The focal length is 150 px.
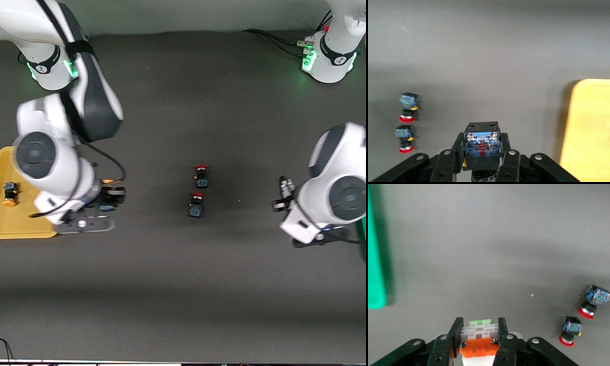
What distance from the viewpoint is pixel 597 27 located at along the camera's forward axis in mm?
352

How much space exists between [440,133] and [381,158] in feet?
0.731

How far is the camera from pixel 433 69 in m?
0.393

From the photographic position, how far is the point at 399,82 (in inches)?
15.95

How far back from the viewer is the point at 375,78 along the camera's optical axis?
1.328ft

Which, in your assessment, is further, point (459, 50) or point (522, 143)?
point (522, 143)

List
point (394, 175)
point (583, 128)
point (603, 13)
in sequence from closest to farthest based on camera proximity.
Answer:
1. point (394, 175)
2. point (603, 13)
3. point (583, 128)

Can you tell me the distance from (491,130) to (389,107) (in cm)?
41.3

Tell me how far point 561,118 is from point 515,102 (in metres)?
0.138

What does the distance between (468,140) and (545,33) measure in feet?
1.089

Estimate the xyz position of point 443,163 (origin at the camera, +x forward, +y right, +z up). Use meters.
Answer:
(0.102, -0.033, -0.051)

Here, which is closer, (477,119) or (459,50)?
(459,50)

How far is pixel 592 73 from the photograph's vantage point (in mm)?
377

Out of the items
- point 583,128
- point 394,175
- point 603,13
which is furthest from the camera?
point 583,128

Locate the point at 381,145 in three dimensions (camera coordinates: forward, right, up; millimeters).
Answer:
(457, -344, -169)

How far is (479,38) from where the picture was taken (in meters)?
0.369

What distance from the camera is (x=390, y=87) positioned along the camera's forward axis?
16.13 inches

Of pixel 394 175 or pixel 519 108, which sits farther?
pixel 519 108

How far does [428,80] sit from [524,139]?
0.323 metres

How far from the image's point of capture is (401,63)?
15.43 inches

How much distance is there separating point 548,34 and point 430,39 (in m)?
0.297

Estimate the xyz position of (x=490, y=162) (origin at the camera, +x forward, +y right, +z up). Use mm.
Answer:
(135, 0, -66)

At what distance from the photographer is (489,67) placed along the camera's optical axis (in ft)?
1.265
